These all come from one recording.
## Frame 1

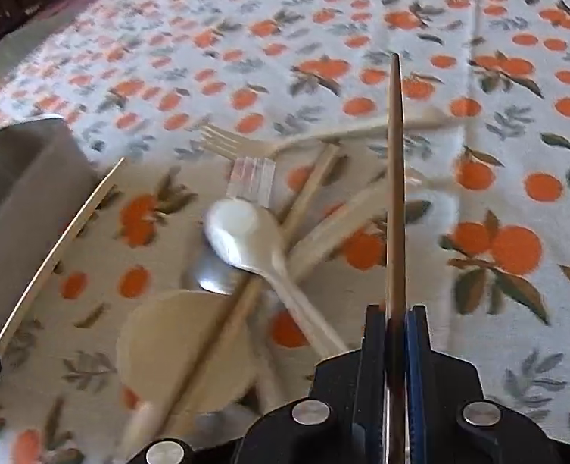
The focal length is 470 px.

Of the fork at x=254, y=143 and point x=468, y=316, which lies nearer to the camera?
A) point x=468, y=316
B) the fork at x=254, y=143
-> A)
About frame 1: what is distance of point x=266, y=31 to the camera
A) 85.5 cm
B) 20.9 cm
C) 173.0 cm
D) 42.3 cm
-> D)
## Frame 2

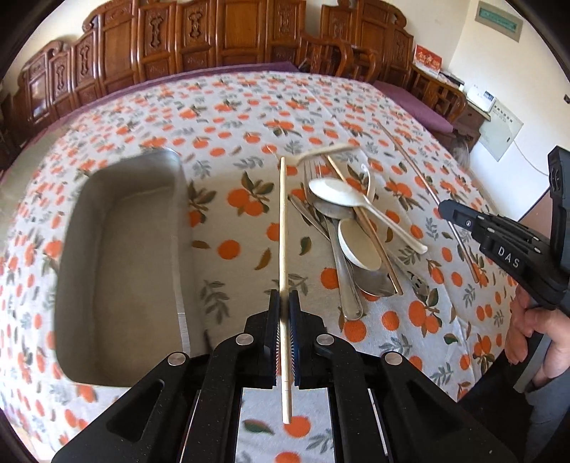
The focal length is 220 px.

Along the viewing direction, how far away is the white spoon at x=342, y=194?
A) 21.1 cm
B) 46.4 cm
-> A)
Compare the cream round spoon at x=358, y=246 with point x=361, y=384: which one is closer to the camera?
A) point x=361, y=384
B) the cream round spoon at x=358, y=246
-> A)
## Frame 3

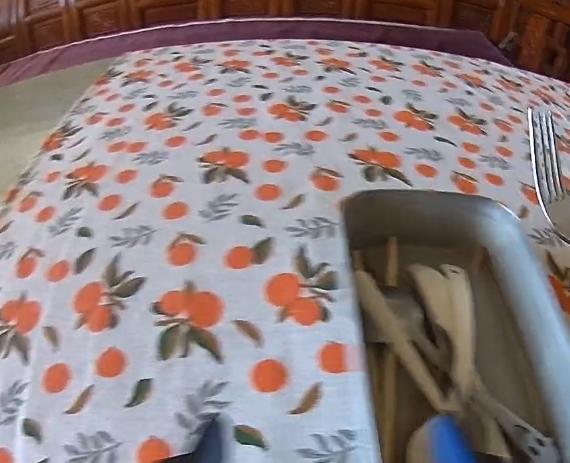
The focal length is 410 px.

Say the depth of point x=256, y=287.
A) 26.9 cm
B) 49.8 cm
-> A)
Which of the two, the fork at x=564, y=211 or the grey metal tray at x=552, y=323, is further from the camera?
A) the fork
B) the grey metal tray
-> B)
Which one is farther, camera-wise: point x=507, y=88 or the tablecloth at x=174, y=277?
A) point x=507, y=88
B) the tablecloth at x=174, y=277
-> A)
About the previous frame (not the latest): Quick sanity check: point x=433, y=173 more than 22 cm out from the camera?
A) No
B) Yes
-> B)
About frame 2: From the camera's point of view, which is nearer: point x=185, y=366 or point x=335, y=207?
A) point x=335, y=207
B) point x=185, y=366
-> B)
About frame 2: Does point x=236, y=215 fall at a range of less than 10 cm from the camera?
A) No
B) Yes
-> A)
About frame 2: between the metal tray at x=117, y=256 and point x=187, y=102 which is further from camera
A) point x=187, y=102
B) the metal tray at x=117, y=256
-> A)
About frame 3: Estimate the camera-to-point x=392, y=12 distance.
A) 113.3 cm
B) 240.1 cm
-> A)
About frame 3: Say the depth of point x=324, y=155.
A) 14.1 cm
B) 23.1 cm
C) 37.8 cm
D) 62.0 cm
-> C)
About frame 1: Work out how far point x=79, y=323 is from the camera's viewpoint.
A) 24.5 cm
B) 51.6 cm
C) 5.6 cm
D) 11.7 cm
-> A)
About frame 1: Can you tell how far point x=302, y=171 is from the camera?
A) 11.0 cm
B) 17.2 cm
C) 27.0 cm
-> C)
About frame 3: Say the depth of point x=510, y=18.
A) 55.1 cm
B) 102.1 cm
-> B)
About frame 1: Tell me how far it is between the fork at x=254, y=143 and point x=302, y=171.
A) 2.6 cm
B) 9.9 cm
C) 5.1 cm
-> C)
